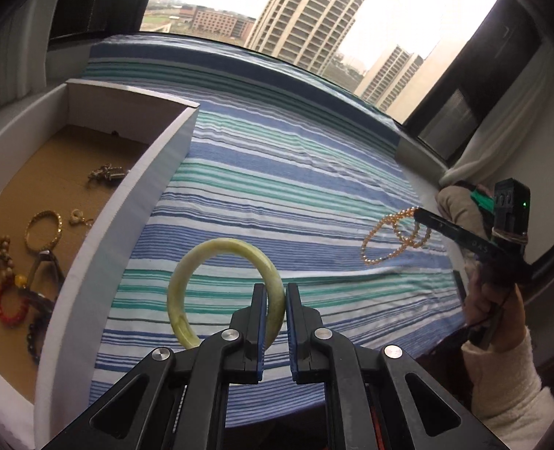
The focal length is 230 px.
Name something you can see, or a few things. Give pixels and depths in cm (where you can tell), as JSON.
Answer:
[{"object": "cream sleeve", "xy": [504, 374]}, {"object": "striped cloth", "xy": [283, 165], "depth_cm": 47.2}, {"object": "amber bead string", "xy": [393, 239]}, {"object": "red bead bracelet", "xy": [9, 305]}, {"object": "pale green bangle", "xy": [216, 287]}, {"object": "gold bracelet", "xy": [43, 230]}]

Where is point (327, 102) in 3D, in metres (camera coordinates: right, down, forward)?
(0.174, -0.420, 0.682)

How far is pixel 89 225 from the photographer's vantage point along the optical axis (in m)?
0.219

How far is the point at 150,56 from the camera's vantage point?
1.428ft

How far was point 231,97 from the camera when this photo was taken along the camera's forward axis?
58.1 cm

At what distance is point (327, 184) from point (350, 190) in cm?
7.1

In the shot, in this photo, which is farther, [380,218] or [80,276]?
[380,218]

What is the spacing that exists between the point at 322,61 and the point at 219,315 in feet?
3.055

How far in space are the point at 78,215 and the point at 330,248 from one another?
394 mm

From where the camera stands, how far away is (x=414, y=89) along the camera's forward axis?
2.693 feet

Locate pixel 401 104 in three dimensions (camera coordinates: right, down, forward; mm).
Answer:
(623, -606, 892)

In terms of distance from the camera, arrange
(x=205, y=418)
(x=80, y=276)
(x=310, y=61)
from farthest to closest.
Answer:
(x=310, y=61) > (x=80, y=276) > (x=205, y=418)

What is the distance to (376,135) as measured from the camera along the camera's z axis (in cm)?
81.1

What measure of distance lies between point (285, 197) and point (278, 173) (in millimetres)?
62

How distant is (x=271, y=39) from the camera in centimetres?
62.6

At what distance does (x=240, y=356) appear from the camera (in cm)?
7.1

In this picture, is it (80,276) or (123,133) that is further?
(123,133)

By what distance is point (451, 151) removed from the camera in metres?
1.127
